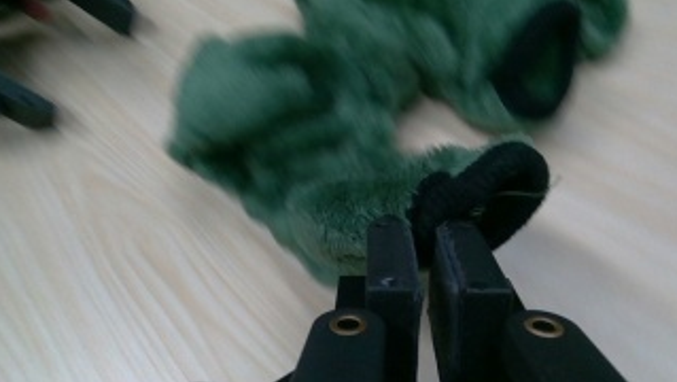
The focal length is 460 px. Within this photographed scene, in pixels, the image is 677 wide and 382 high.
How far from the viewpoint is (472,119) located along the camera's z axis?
0.208m

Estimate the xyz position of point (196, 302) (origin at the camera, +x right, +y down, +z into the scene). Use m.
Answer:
(-0.055, 0.044, 0.183)

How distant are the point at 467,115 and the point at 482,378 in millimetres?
155

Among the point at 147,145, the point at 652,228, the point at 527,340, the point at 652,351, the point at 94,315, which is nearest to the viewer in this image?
the point at 527,340

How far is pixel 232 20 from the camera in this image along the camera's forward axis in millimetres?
300

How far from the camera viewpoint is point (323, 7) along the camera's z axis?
22.2 cm

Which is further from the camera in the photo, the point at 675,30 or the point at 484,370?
the point at 675,30

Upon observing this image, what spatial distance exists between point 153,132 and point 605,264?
0.719 ft

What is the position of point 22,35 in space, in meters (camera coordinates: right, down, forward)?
(-0.213, -0.105, 0.333)

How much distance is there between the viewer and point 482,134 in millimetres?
209

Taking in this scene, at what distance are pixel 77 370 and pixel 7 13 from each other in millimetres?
285

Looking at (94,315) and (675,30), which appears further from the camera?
(675,30)

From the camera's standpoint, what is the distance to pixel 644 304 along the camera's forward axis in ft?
0.495

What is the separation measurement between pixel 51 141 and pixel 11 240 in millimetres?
63

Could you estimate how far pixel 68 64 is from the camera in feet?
0.986

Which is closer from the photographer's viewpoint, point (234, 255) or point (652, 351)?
point (652, 351)

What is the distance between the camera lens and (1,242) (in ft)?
0.722

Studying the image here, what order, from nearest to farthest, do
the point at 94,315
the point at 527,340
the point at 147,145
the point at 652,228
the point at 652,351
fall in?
the point at 527,340 < the point at 652,351 < the point at 652,228 < the point at 94,315 < the point at 147,145

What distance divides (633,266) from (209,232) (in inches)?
6.65

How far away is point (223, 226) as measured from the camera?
0.665 ft

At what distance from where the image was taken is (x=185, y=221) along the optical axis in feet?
0.682

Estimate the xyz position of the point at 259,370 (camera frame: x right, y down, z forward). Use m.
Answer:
(-0.027, 0.063, 0.162)

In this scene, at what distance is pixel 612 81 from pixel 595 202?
0.243 feet
